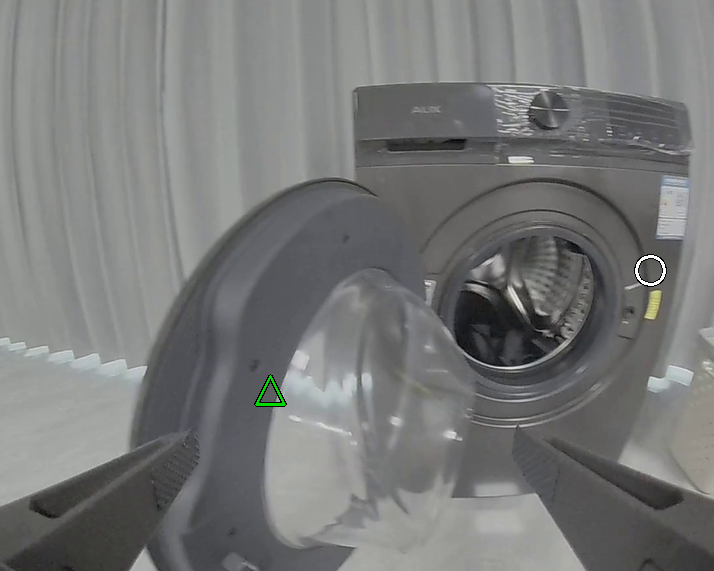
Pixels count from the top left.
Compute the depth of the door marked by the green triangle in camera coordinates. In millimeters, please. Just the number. 216
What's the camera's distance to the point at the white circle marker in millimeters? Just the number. 487
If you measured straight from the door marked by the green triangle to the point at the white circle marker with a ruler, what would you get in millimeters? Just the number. 651
